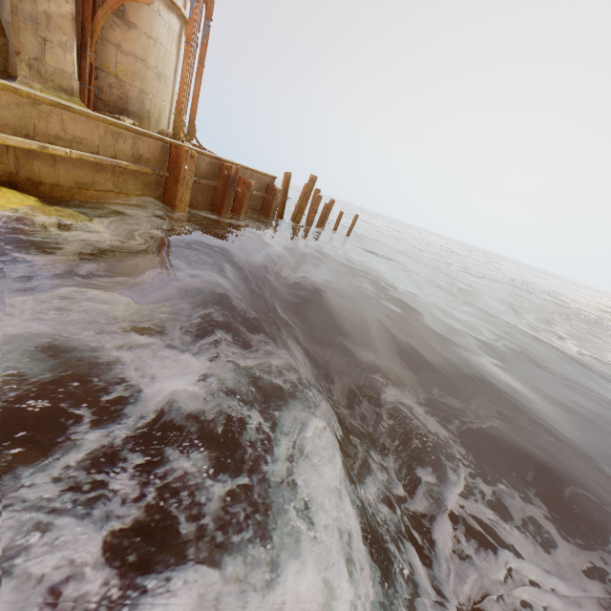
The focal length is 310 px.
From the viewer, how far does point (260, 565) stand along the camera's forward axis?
5.78 ft

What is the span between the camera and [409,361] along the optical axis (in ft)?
19.8

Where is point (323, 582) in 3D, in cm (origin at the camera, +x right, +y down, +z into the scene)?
(10, 163, 180)

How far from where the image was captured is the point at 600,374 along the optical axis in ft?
31.7

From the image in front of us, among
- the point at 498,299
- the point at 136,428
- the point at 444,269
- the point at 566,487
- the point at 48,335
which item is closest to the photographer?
the point at 136,428

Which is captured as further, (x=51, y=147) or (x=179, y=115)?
(x=179, y=115)

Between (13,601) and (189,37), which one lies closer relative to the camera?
(13,601)

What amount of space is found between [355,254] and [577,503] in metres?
13.9

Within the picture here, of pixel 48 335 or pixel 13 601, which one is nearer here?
pixel 13 601

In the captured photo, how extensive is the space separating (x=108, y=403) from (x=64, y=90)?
7586 mm

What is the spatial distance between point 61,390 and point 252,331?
2982 mm

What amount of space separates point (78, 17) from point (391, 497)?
416 inches

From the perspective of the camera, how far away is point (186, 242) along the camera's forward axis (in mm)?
8484

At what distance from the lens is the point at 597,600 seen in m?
2.66

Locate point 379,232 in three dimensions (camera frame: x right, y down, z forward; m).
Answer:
(10.06, -9.93, 41.53)

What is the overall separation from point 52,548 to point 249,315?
414cm

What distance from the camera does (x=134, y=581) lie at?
161cm

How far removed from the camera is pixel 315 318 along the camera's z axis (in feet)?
21.5

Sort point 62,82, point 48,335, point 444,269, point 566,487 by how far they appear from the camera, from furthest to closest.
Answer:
1. point 444,269
2. point 62,82
3. point 566,487
4. point 48,335

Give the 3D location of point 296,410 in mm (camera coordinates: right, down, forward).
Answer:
(-110, 1266, 3699)

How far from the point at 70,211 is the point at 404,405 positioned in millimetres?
6576

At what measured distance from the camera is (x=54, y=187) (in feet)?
17.1

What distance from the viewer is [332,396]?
418cm
